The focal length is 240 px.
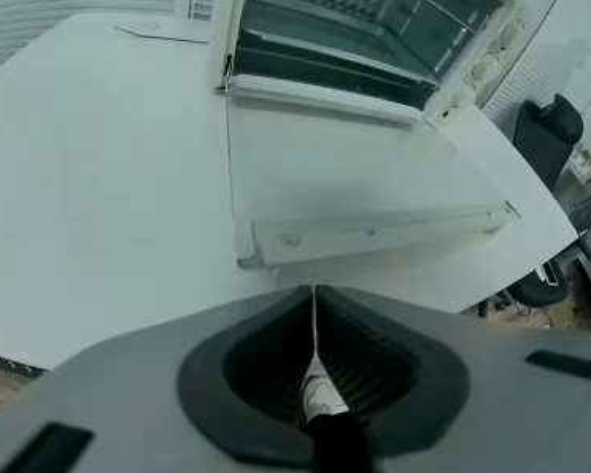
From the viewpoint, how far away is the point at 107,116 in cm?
19.7

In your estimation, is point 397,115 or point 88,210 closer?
point 88,210

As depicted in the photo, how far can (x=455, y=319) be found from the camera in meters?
0.074

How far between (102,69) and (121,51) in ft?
0.189

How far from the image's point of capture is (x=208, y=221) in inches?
7.20

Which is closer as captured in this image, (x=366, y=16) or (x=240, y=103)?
(x=240, y=103)

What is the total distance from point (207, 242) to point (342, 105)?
0.813 ft

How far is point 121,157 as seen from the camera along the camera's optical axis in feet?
0.603

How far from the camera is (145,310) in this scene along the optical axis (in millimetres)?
143

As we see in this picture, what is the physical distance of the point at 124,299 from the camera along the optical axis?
142 mm

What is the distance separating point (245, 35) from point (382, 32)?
1.086 feet

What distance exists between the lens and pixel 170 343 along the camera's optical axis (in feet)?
0.229

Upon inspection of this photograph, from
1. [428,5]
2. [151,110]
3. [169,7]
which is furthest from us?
[169,7]

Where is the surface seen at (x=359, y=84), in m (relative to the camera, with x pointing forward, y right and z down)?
(0.320, 0.103, -0.238)

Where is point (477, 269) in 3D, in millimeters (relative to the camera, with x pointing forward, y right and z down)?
(232, 198, 46)

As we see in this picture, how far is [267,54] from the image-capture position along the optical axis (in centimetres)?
25.7

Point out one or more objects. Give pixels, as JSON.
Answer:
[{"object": "handle", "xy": [370, 234]}]

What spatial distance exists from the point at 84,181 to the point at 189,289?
132 millimetres
